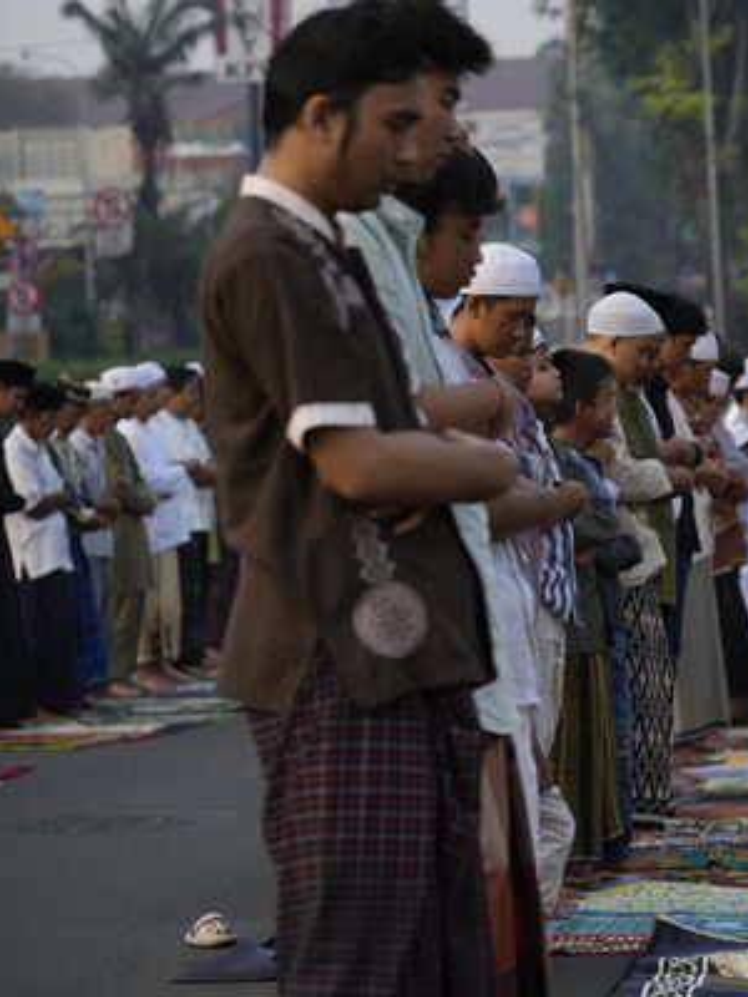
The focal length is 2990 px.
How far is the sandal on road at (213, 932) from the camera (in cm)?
847.7
